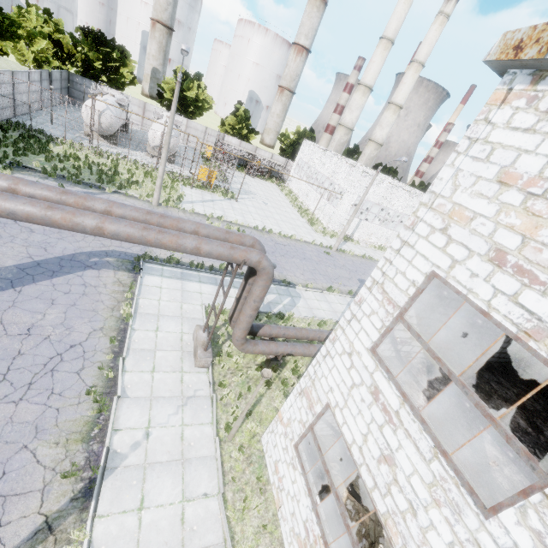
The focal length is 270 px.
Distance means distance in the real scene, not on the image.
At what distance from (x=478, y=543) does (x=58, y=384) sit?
10400 mm

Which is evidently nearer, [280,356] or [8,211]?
[8,211]

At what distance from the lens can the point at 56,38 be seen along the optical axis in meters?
36.0

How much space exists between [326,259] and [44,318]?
832 inches

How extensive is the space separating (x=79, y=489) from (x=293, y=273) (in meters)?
16.3

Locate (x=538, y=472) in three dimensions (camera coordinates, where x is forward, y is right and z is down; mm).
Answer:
(3285, 3167, 2377)

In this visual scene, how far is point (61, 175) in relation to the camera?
63.2 ft

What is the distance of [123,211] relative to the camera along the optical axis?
7.74 metres

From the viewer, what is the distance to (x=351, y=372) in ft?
20.3

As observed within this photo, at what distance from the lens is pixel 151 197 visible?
72.9ft

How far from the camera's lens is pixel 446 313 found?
7.42 m

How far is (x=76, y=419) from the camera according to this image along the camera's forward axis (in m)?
7.78

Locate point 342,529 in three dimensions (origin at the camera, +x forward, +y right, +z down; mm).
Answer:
(7434, 1870, 6934)

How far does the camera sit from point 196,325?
11703 millimetres

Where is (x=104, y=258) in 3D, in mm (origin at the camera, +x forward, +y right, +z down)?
(13922, -8636, -805)

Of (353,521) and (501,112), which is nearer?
(501,112)

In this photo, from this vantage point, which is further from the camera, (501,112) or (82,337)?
(82,337)

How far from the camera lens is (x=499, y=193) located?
162 inches

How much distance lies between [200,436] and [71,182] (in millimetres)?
19497

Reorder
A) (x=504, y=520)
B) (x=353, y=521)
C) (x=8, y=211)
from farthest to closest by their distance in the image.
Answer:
1. (x=353, y=521)
2. (x=8, y=211)
3. (x=504, y=520)

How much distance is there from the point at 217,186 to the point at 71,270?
21.1 m

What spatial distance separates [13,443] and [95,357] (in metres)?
2.99

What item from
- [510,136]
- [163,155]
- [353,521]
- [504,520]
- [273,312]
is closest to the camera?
[504,520]
